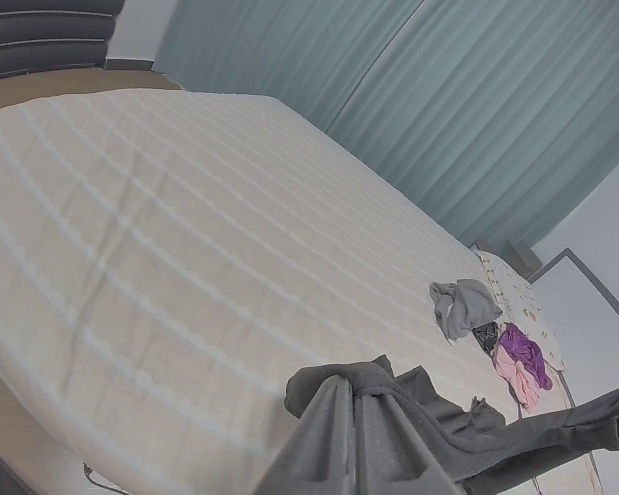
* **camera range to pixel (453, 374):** 49 cm.
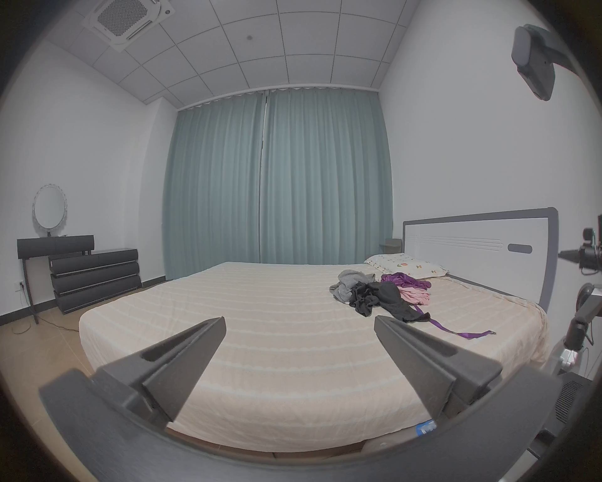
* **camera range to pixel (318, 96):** 185 cm.
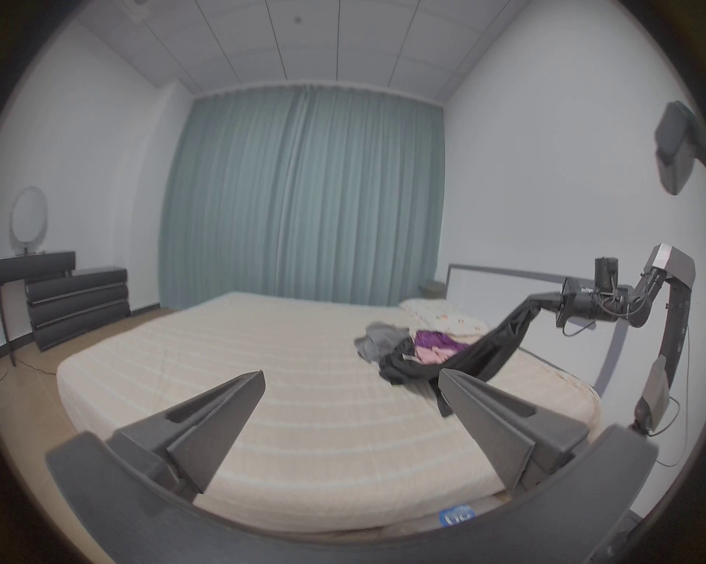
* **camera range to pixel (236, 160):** 167 cm.
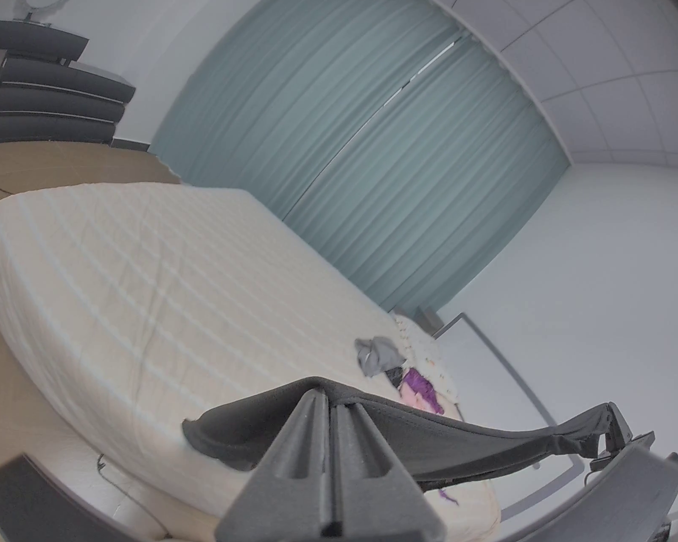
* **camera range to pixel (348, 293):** 142 cm.
